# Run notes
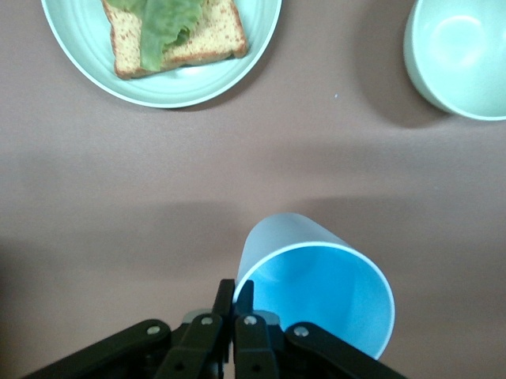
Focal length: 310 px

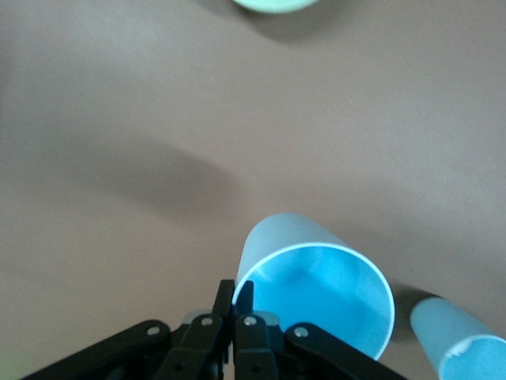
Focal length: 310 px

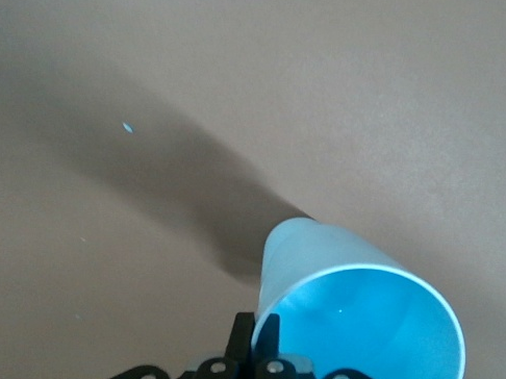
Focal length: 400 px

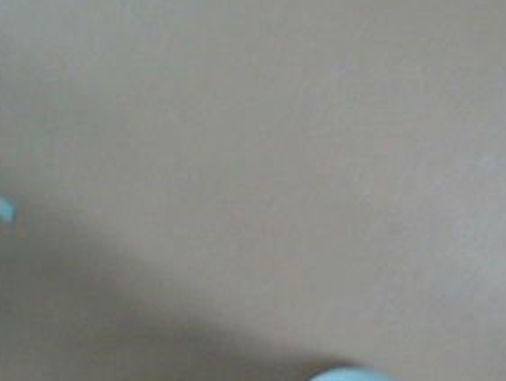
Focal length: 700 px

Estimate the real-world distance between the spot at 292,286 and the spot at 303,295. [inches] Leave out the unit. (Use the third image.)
4.6
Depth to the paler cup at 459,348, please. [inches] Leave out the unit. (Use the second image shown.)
11.7
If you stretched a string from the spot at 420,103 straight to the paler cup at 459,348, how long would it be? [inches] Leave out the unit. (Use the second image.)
9.7
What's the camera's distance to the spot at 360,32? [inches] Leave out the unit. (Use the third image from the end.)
11.8
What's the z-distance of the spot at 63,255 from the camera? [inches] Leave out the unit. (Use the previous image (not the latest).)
12.7
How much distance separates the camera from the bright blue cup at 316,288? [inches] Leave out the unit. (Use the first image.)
8.0
